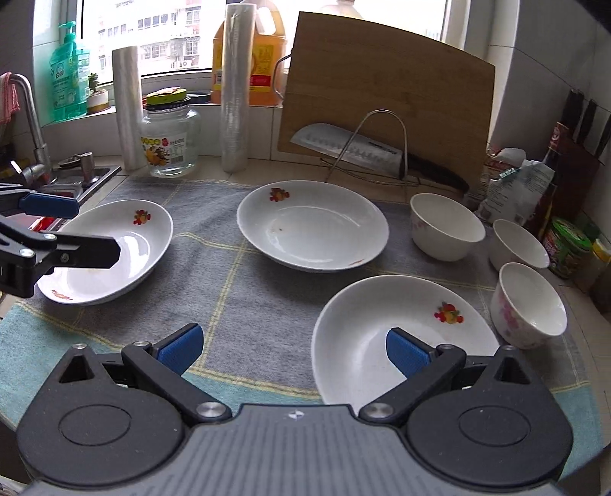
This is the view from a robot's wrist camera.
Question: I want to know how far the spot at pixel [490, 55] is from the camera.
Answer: Roughly 0.381 m.

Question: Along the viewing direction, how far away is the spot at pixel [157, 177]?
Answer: Roughly 0.449 m.

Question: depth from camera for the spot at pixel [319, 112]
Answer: Roughly 0.398 m.

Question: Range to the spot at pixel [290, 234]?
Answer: Roughly 0.350 m.

